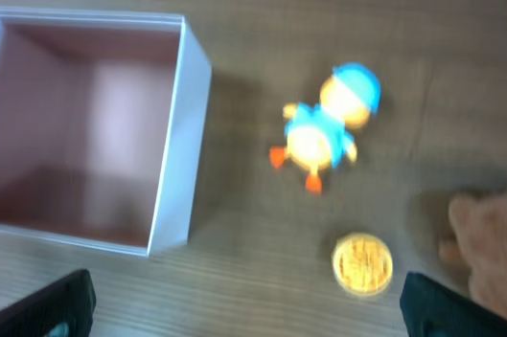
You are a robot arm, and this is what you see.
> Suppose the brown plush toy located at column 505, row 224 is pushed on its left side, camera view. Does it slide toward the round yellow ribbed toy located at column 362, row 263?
no
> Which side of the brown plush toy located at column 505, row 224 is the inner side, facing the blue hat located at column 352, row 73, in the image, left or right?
left
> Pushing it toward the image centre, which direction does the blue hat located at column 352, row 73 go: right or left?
left
